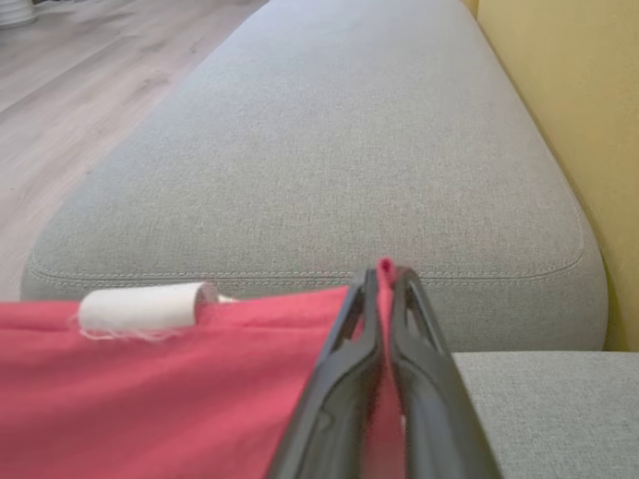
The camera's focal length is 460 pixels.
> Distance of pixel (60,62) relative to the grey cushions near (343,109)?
Roughly 204.4 centimeters in a straight line.
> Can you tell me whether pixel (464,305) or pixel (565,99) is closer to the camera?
I'd say pixel (464,305).
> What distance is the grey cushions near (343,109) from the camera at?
It's about 55.5 centimeters away.
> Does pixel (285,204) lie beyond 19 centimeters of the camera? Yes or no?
yes
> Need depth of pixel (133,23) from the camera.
261.6 centimeters from the camera.
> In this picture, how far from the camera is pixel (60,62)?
I'd say 212.9 centimeters.
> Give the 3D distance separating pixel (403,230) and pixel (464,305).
Looks like 8.2 centimeters.
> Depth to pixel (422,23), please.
I'd estimate 88.5 centimeters.
